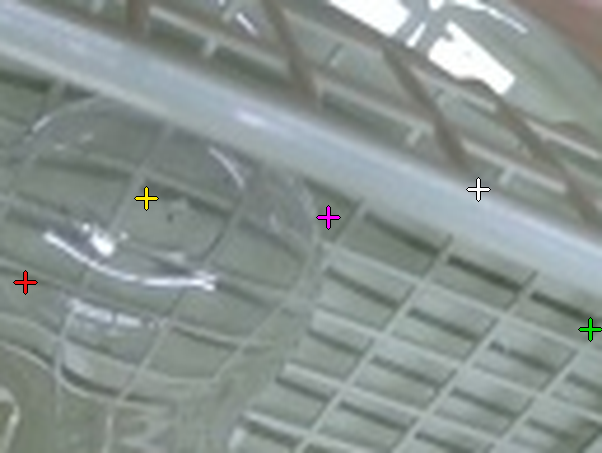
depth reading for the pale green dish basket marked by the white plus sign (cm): 14.0
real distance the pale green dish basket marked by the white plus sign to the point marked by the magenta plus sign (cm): 15.2
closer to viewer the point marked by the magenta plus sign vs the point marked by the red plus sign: point marked by the red plus sign
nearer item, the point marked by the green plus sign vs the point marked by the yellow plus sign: point marked by the yellow plus sign
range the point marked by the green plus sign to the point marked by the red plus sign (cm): 18.8
